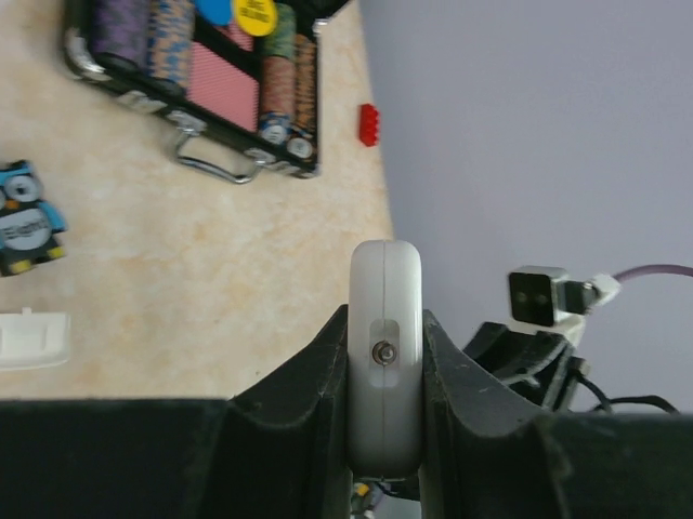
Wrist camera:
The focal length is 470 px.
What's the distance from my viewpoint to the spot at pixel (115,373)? 38.6 centimeters
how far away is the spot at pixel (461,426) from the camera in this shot 6.6 centimeters
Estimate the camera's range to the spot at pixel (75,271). 36.9 centimeters
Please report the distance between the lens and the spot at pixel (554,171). 73.4 centimeters
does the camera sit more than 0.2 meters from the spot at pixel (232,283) yes
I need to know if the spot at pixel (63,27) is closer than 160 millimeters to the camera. no
